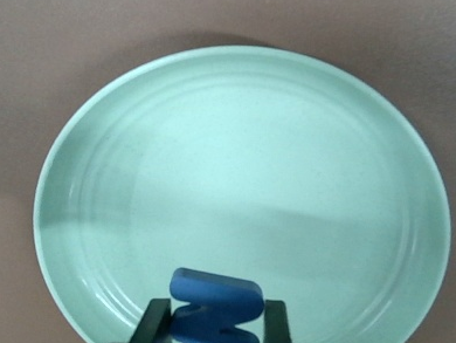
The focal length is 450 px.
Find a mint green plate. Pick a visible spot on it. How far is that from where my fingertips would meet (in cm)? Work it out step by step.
Where the fingertips would meet: at (216, 339), depth ≈ 16.4 cm
Mint green plate: at (242, 162), depth ≈ 22.6 cm
Forward = object depth - fingertip depth = 22.6 - 16.4 = 6.2 cm
Right of the fingertips ≈ 0.9 cm
Down from the fingertips ≈ -6.5 cm
Total distance = √(forward² + right² + down²) = √(6.2² + 0.9² + (-6.5)²) = 9.0 cm
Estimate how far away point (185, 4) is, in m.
0.202
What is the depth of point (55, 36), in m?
0.209
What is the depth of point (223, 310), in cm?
14.4
